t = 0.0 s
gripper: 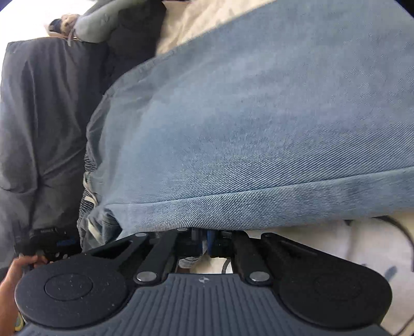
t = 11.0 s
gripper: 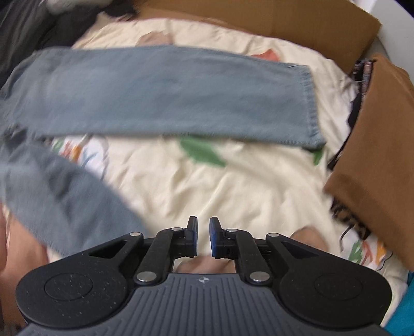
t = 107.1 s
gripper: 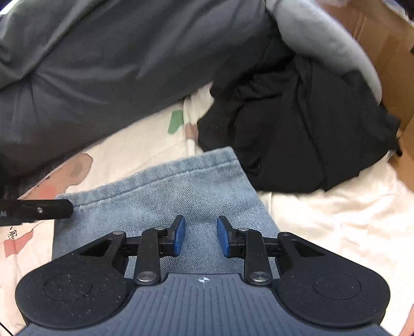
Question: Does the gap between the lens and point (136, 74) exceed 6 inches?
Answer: yes

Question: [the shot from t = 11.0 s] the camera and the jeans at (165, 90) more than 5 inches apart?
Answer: yes

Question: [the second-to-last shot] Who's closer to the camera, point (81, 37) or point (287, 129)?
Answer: point (287, 129)

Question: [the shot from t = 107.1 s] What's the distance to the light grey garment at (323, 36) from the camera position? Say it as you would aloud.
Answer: seven inches

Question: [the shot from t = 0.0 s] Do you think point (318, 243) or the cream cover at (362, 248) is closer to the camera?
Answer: the cream cover at (362, 248)

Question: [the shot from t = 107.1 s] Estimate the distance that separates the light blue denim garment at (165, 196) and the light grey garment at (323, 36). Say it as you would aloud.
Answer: eleven inches

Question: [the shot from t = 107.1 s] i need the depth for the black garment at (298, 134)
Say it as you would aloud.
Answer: eight inches

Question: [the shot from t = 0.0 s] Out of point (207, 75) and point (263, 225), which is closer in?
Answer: point (263, 225)

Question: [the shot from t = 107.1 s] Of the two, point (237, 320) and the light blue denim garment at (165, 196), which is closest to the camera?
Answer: point (237, 320)

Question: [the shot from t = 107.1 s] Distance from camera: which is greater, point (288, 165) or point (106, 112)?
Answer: point (106, 112)

